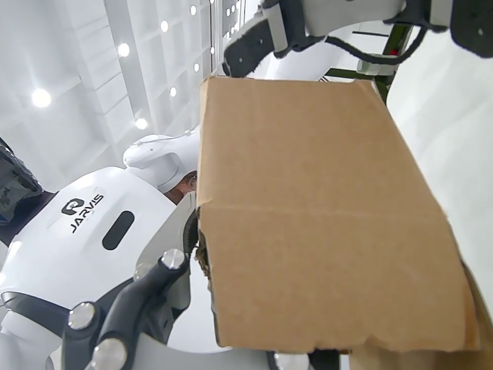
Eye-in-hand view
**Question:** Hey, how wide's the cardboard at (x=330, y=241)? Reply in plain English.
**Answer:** Around 2.8 inches, I'd say.

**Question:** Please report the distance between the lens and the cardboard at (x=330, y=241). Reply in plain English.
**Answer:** 2.5 inches or so.

